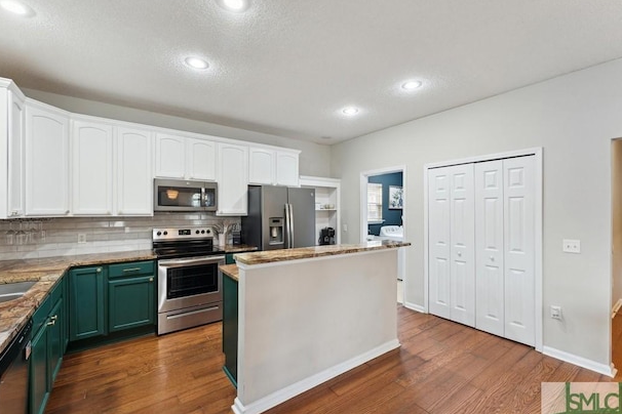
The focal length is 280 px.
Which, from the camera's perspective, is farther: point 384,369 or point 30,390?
point 384,369

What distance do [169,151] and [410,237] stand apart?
3460mm

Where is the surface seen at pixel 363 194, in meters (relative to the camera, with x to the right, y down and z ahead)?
(0.93, -0.22, 4.93)

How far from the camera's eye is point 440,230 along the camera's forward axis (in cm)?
370

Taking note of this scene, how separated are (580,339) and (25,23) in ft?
16.9

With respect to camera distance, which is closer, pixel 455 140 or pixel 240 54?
pixel 240 54

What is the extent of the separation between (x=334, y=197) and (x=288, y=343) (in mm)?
3542

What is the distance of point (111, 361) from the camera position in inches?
107

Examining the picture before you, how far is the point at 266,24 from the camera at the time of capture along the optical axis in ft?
6.53

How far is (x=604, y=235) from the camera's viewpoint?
2.43 metres

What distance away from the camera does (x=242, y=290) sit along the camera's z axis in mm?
1988

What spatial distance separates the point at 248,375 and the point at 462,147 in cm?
337

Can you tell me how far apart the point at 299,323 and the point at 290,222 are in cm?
198

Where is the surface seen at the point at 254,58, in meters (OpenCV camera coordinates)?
(-0.49, -1.28, 2.45)

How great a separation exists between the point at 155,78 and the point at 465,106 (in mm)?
3497

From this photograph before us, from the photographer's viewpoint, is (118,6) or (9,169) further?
(9,169)

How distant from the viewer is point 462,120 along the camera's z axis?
347 centimetres

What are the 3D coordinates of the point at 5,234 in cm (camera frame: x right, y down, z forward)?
(-308, 28, 294)

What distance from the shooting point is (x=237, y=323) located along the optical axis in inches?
85.1

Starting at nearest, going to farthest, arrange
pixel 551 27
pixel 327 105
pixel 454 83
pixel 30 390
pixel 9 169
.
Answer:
pixel 30 390
pixel 551 27
pixel 9 169
pixel 454 83
pixel 327 105

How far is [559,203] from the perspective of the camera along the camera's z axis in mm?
2686

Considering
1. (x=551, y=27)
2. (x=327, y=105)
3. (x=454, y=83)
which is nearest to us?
(x=551, y=27)

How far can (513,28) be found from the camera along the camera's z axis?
1987 millimetres
